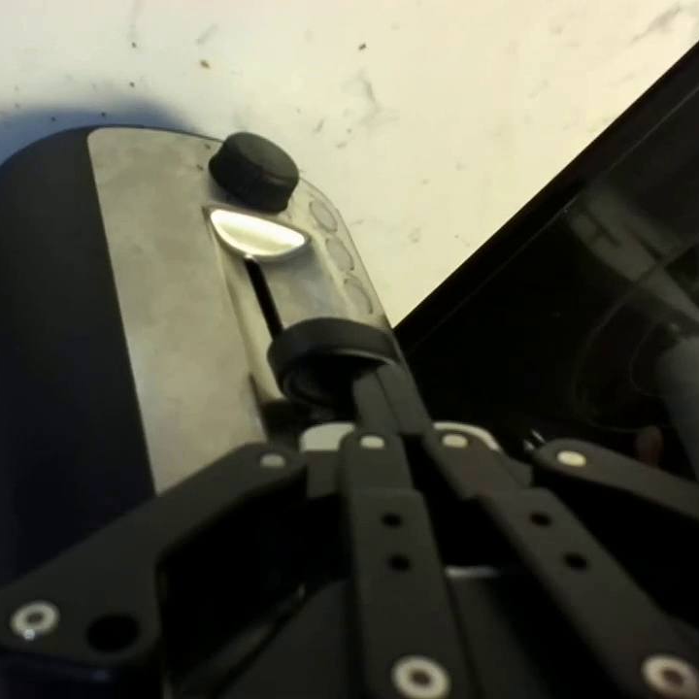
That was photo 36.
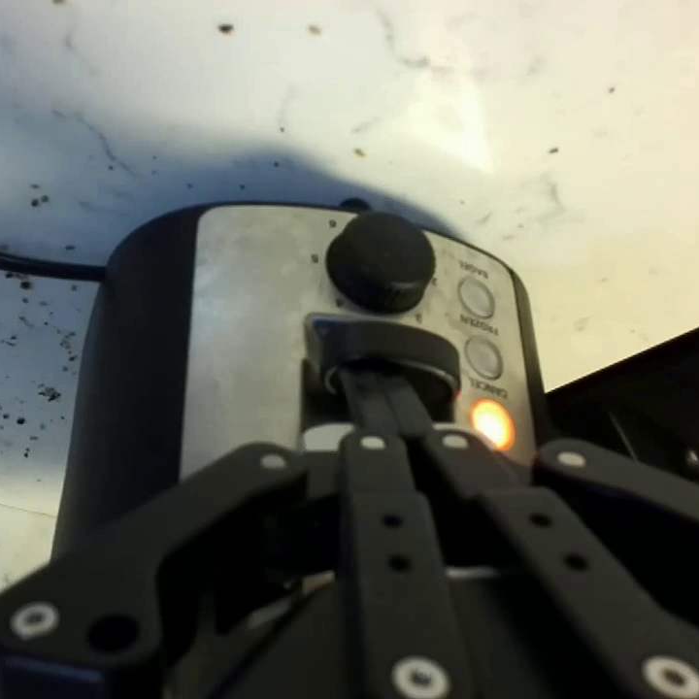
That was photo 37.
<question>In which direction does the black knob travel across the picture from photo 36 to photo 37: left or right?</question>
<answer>right</answer>
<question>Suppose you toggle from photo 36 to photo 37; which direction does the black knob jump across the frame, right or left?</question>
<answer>right</answer>
